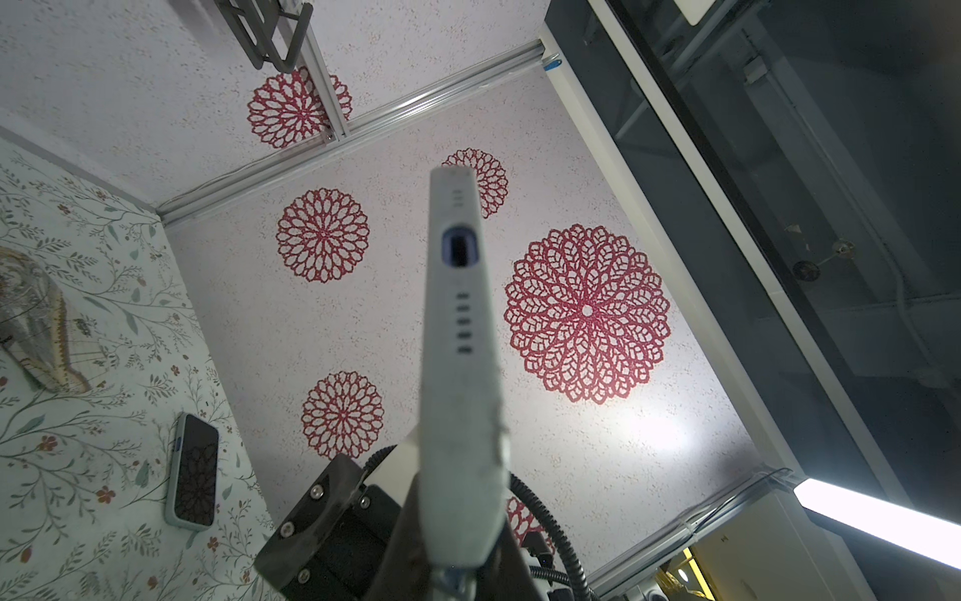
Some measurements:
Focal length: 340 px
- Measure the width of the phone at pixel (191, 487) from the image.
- 2.6 inches.
